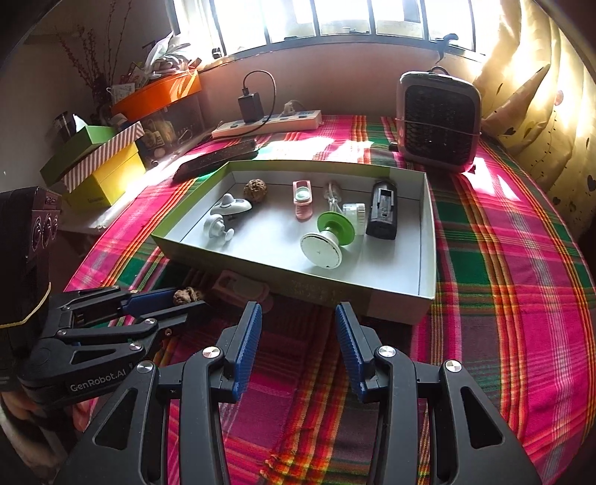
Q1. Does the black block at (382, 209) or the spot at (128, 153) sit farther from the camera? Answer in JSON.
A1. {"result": "spot at (128, 153)"}

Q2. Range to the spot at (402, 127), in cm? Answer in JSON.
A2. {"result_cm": 24.6}

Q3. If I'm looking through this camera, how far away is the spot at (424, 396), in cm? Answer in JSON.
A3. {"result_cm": 6.2}

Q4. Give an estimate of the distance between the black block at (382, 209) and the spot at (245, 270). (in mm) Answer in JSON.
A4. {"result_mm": 124}

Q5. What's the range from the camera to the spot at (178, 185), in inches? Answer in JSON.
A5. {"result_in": 13.6}

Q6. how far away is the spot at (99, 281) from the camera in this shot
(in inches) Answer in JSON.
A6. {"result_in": 8.7}

